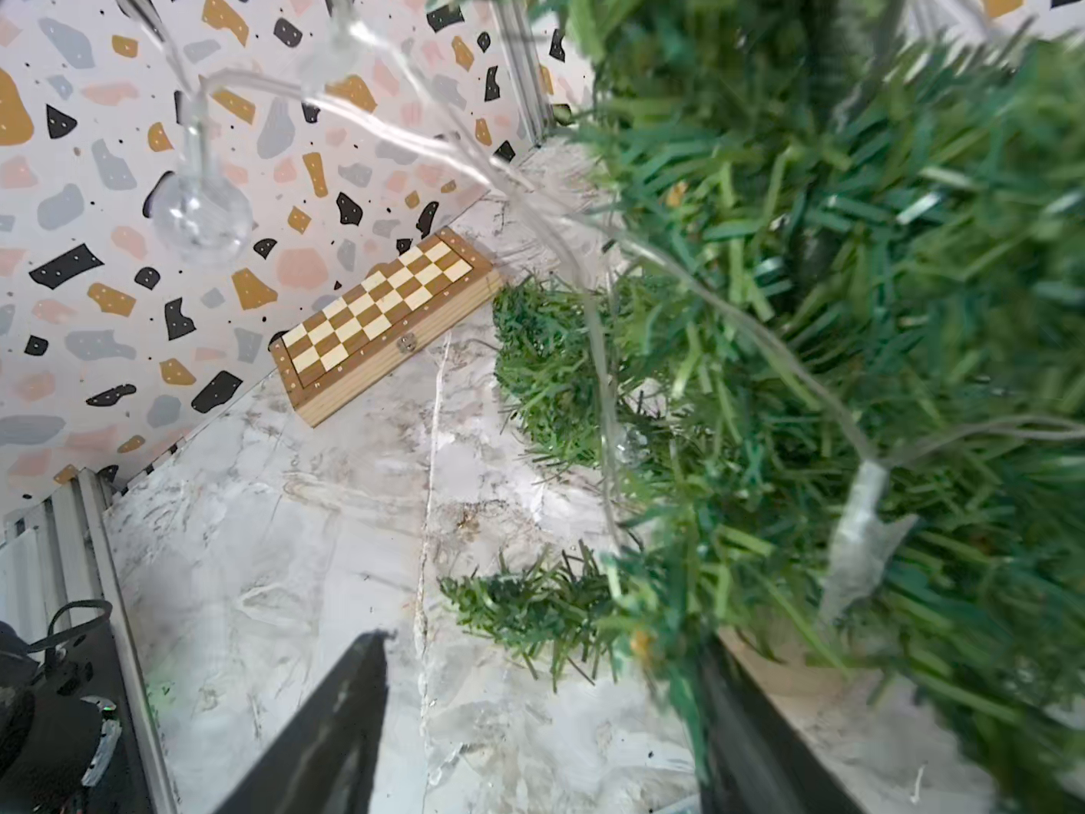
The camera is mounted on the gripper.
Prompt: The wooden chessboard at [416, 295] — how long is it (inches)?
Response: 9.4

